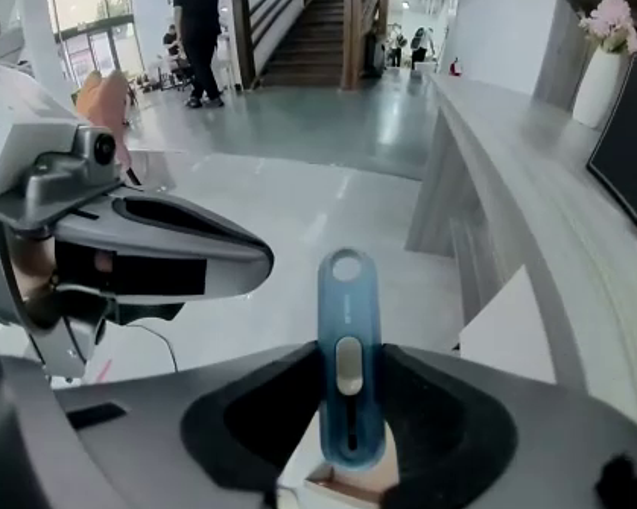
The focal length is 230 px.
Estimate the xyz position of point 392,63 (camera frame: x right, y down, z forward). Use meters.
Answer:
(1.345, -3.720, 3.423)

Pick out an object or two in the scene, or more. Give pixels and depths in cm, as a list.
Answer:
- blue cutter (348, 362): 10.1 cm

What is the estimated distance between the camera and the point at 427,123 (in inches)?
54.45

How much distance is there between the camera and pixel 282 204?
1237mm

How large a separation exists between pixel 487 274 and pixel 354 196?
680 millimetres

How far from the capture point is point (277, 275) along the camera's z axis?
95.0 cm

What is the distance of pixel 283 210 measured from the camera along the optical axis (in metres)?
1.21

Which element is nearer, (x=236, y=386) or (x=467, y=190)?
(x=236, y=386)

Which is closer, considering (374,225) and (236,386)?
(236,386)

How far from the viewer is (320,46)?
2353 millimetres

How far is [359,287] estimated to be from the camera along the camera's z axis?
109 millimetres

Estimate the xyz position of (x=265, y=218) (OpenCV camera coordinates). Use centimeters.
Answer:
(-27.9, -18.7, 118.1)

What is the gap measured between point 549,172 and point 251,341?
86.3 centimetres

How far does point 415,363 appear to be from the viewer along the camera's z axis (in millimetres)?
77

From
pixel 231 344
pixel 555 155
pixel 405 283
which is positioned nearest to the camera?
pixel 555 155

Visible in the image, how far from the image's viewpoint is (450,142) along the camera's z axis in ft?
1.88

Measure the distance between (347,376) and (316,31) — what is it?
397.3cm

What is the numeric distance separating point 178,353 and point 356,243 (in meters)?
0.84
